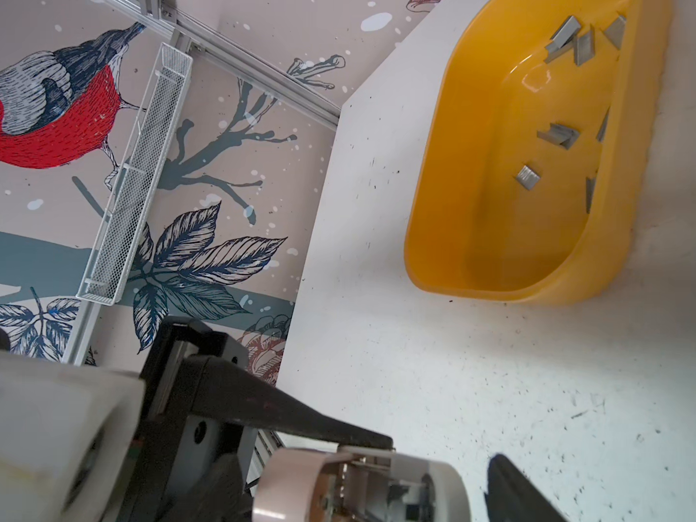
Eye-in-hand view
Moving straight along its axis, the tool tip reaches the level of the yellow tray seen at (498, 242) after 21.2 centimeters.
To reach the yellow tray, the hand has to go right.
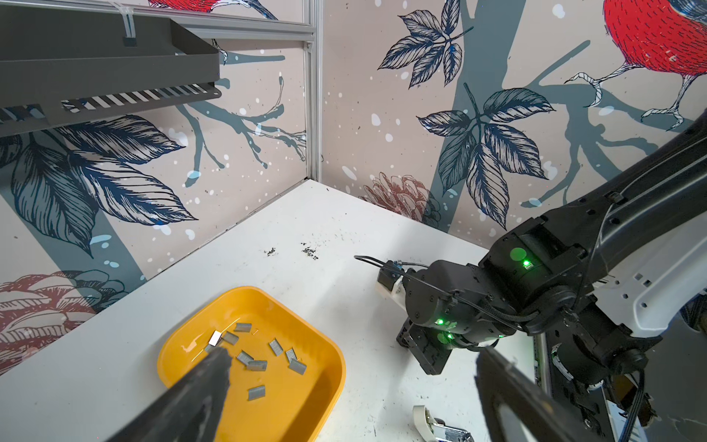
Moving straight along its axis, the tool tip reaches the level of the yellow tray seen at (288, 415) after 13.5 centimeters.
To reach the yellow tray, the hand has to go left.
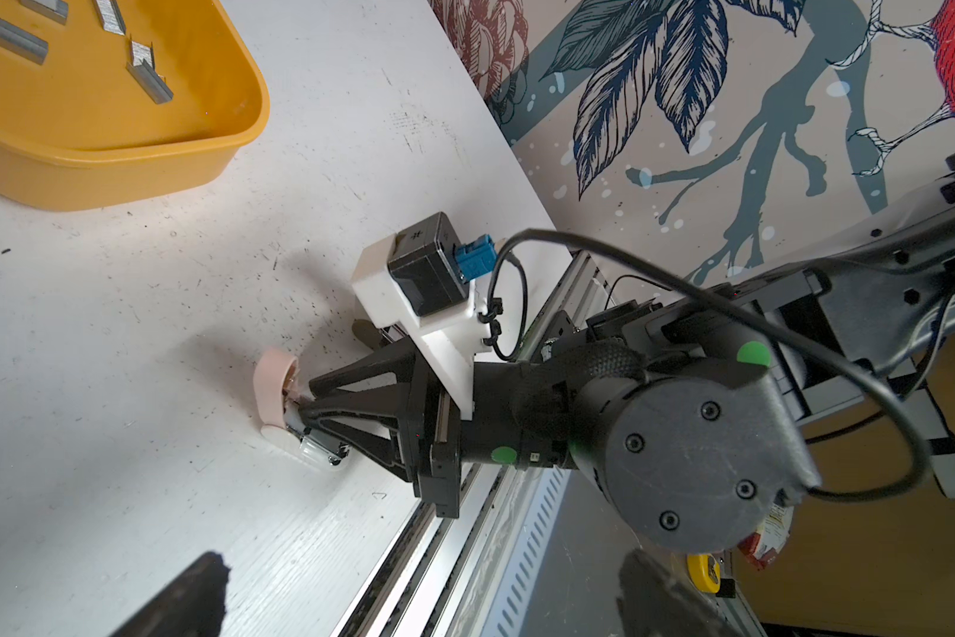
Moving straight along its axis, the tool tip reaches the level of the yellow tray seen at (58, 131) after 20.0 centimeters.
To reach the yellow tray, the hand has to go left.
